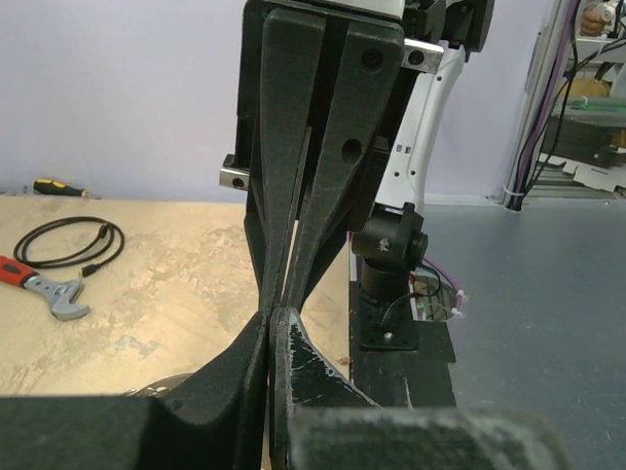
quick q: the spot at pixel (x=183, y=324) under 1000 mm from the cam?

Yes

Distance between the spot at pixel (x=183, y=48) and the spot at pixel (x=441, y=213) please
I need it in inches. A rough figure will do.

20 in

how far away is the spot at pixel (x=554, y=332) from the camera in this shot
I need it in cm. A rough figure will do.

56 cm

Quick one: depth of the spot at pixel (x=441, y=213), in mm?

792 mm

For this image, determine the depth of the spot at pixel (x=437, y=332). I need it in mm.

552 mm

